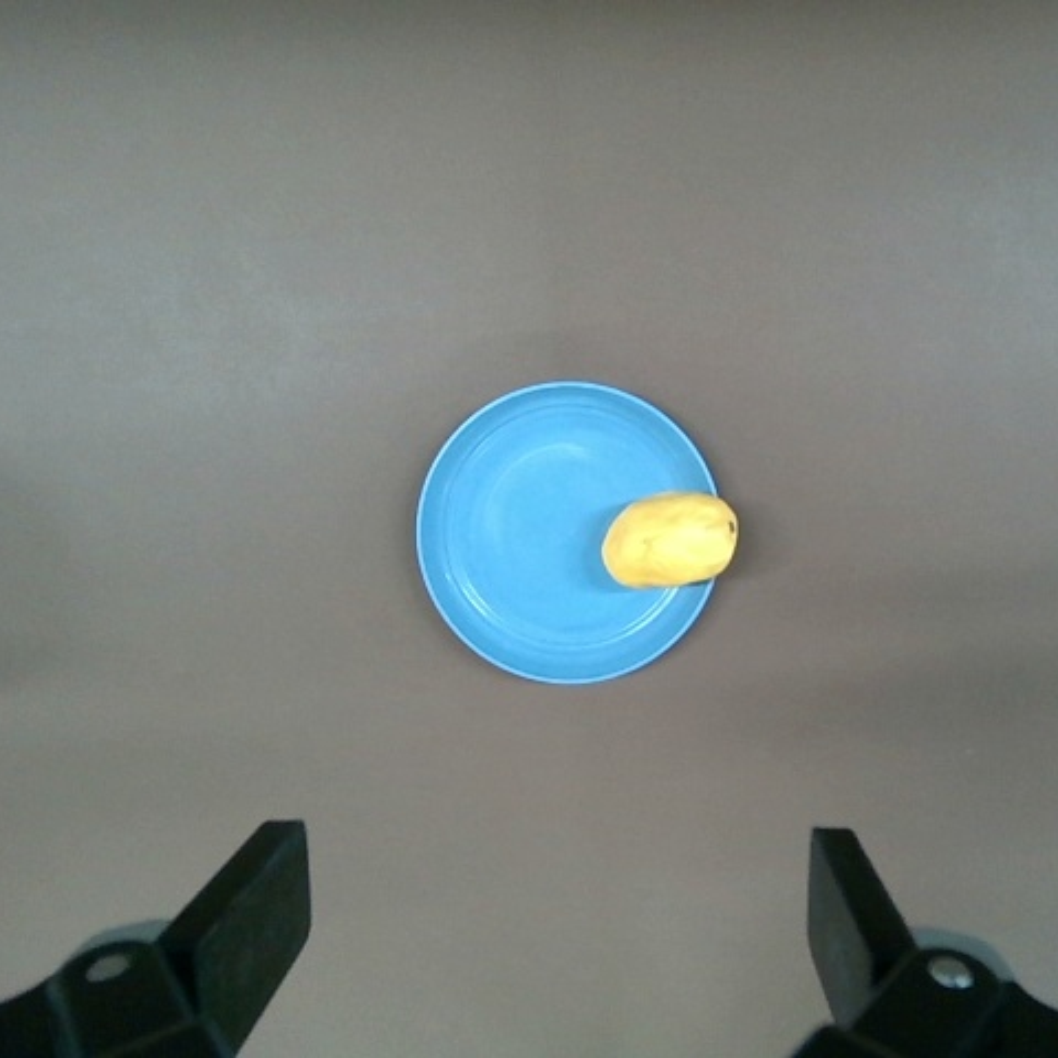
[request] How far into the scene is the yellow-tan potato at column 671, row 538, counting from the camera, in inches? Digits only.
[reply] 20.3
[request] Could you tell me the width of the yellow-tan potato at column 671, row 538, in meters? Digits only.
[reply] 0.059
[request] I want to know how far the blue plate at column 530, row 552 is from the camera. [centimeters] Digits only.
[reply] 57.9
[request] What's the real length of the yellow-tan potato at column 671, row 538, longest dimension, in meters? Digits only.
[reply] 0.084
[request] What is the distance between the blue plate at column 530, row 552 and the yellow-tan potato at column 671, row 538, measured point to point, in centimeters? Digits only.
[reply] 11.2
